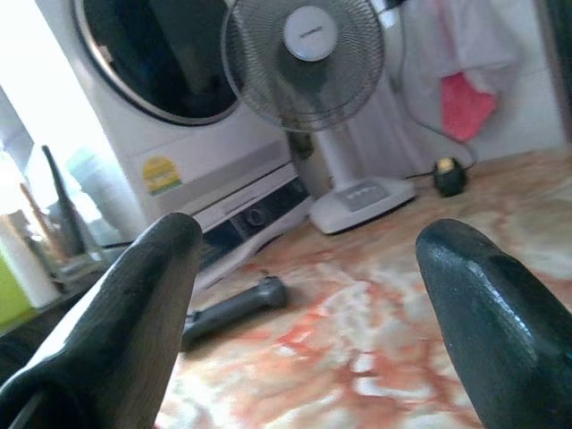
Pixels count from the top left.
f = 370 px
Is it the spot at pixel (394, 97) or the spot at pixel (234, 24) that's farther from the camera? the spot at pixel (394, 97)
Please compute the straight-line distance between the spot at pixel (550, 73) and the spot at pixel (180, 286). approximately 40.2 inches
Give the 3D distance separating the spot at pixel (376, 121) and the spot at pixel (458, 234). approximately 39.5 inches
Which has the lower depth value, the spot at pixel (376, 121) or the spot at pixel (180, 286)? the spot at pixel (180, 286)
What depth does the camera see the spot at pixel (502, 272) at? approximately 2.8 inches
am i right that the spot at pixel (550, 73) is further from camera than the spot at pixel (458, 234)
Reply YES or NO. YES
I'd like to know the distance between the spot at pixel (502, 272) and the spot at pixel (234, 24). approximately 31.6 inches
